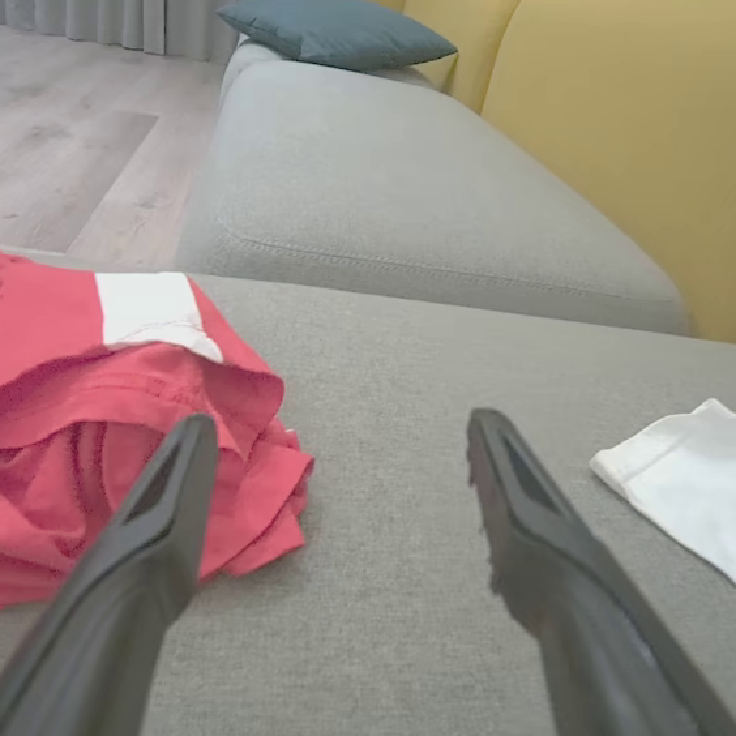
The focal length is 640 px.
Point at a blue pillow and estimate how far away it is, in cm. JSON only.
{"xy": [322, 30], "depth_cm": 152.8}
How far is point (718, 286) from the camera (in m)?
0.721
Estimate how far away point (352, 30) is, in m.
1.564
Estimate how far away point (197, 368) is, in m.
0.226
